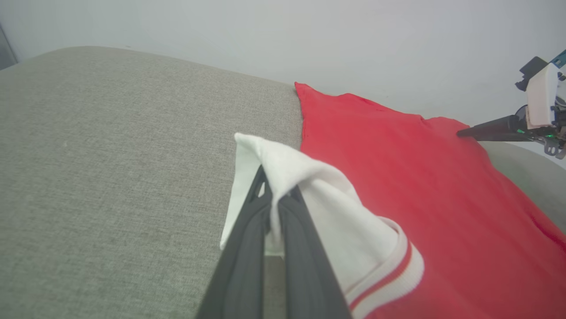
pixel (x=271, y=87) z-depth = 36.5 centimetres
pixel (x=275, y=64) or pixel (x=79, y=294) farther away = pixel (x=275, y=64)
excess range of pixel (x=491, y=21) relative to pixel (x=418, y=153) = 15.7 centimetres
